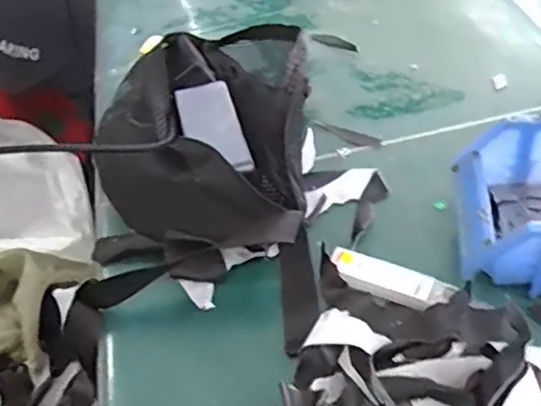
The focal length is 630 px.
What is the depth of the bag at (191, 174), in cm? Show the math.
Edges: (196, 36), (196, 282)
Physical span ≈ 21.4 cm
Span in the image = 282 - 36 = 246 px
Depth = focal length * physical span / span in the image = 630 * 21.4 / 246 = 54.8 cm
